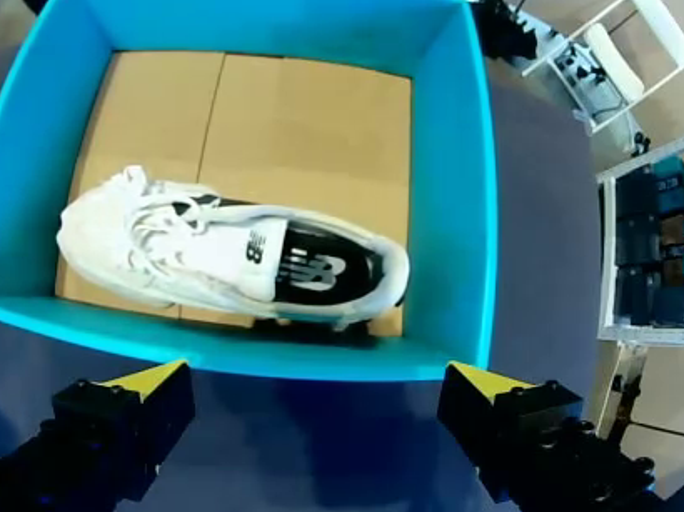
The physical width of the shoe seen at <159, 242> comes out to 7.0 centimetres.
